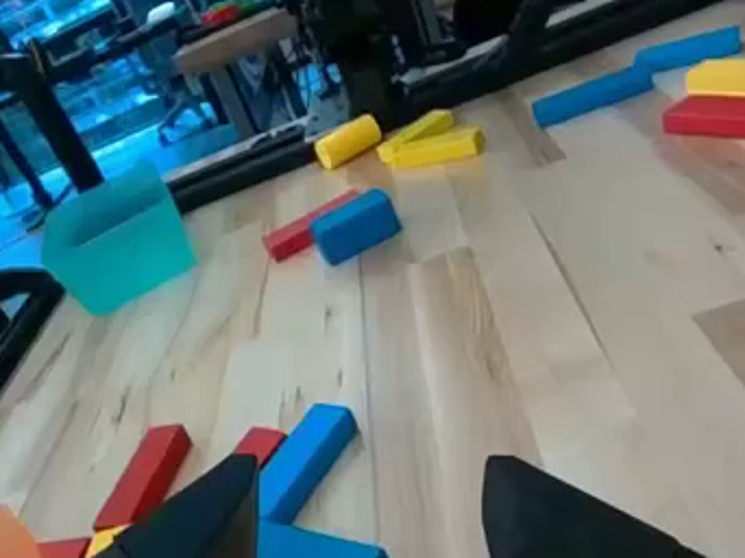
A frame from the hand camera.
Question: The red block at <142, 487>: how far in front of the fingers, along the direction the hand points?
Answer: About 242 mm

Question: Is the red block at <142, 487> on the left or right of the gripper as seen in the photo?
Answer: Left

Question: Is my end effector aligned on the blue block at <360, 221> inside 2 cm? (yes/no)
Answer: No

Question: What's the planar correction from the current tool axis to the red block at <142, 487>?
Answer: Left: 103 mm, down: 137 mm

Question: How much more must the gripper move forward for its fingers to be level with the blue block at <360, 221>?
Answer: About 430 mm

